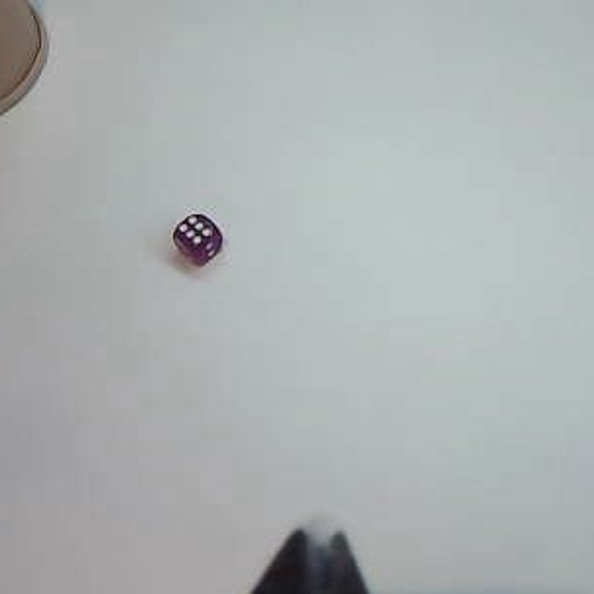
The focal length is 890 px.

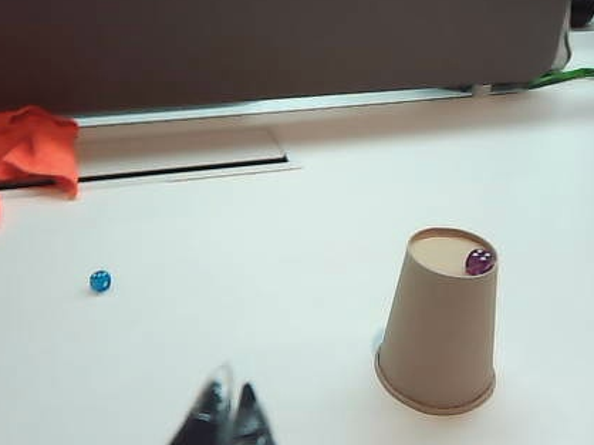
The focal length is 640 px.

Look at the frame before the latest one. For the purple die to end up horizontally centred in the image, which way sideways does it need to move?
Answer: Right.
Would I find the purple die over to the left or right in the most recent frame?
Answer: Right.
